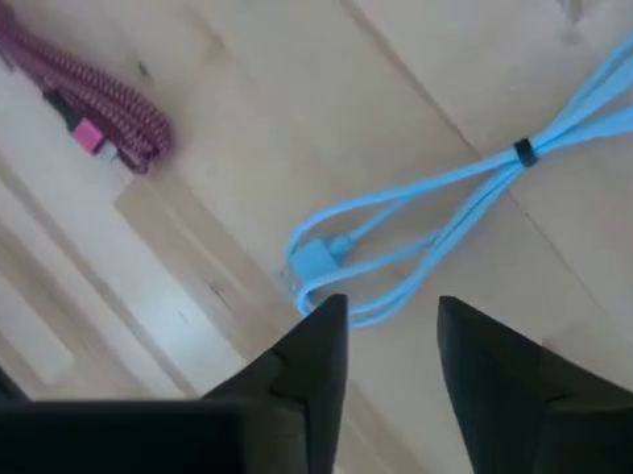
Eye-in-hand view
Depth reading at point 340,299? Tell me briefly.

Maybe 4.1 inches.

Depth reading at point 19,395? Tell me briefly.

10.2 inches.

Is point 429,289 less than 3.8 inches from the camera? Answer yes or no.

no

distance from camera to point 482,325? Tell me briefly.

That's 3.3 inches.

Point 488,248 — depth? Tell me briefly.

Estimated at 5.6 inches.

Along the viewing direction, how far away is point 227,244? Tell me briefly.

6.9 inches, roughly.

